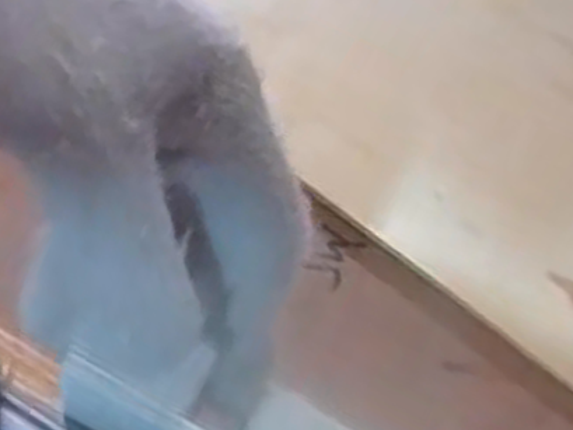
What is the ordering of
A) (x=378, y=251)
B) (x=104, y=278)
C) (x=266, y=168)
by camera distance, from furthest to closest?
1. (x=378, y=251)
2. (x=266, y=168)
3. (x=104, y=278)

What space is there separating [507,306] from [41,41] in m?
0.33

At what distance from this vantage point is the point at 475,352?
0.52 meters

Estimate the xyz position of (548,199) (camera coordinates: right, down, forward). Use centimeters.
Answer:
(12.0, -0.8, 53.9)

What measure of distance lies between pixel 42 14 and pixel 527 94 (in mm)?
364

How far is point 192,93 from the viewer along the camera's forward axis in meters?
0.26

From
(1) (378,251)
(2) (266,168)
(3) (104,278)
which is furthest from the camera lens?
(1) (378,251)

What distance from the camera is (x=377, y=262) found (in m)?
0.52

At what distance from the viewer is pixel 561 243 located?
53.1cm

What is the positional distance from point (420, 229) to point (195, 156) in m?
0.26

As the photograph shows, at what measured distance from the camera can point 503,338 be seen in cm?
51.5

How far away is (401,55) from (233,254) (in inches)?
11.48

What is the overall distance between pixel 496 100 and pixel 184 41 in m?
0.32

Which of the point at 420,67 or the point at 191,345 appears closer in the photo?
the point at 191,345

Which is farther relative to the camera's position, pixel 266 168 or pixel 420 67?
pixel 420 67

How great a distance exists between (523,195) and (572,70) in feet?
0.24

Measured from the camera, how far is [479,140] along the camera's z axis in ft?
1.79

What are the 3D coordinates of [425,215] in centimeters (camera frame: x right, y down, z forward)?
(6.3, 0.0, 52.1)

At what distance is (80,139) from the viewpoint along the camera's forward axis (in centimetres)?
23.7

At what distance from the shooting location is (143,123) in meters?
0.25

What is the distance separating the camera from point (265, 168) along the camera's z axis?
0.915ft

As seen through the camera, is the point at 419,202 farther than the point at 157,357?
Yes

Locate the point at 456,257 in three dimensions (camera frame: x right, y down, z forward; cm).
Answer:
(7.5, 1.9, 51.5)
